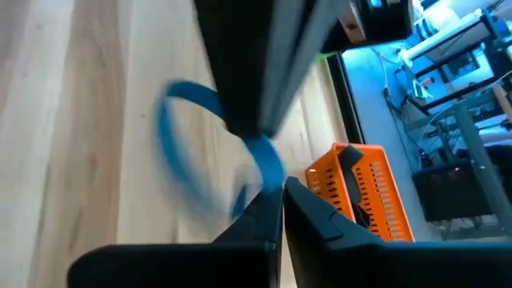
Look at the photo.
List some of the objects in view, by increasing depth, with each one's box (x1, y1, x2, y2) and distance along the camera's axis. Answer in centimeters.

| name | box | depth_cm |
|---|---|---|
| orange plastic basket | [306, 143, 414, 242] | 33.6 |
| metal frame | [454, 105, 512, 236] | 217.3 |
| metal frame | [445, 224, 505, 240] | 223.9 |
| black device | [413, 159, 493, 222] | 230.8 |
| metal frame | [406, 94, 495, 130] | 255.2 |
| metal frame | [436, 122, 455, 162] | 284.9 |

